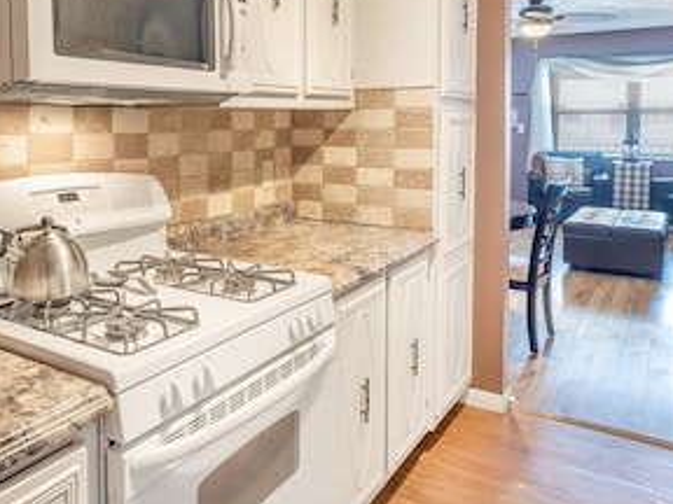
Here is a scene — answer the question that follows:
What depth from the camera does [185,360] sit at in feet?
3.83

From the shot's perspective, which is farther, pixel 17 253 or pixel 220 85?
pixel 220 85

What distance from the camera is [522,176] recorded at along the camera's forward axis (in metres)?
8.50

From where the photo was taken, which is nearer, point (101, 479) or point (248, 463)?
point (101, 479)

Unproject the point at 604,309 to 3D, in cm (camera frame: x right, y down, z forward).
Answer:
(176, 34, 488)

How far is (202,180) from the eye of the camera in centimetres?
224

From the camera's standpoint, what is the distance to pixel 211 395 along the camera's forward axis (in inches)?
49.0

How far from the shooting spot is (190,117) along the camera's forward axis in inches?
84.2

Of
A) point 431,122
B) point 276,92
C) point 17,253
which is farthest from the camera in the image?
point 431,122

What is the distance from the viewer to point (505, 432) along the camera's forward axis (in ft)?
9.78

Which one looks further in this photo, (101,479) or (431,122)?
(431,122)

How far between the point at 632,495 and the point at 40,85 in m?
2.44

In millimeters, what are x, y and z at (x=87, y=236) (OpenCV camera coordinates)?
(-666, -40, 1610)

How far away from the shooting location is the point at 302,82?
2.18 metres

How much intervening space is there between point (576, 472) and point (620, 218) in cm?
394

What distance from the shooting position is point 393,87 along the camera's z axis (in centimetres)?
254

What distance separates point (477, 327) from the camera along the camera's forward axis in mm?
3116

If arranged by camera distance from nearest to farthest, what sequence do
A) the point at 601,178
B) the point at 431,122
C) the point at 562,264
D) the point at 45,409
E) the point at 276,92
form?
1. the point at 45,409
2. the point at 276,92
3. the point at 431,122
4. the point at 562,264
5. the point at 601,178

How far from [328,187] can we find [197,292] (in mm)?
1320

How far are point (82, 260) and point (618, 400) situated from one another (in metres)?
2.80

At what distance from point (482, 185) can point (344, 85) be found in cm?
86

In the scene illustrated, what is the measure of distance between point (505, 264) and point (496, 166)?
1.43ft

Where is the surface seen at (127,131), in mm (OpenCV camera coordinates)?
(-652, -373, 1858)
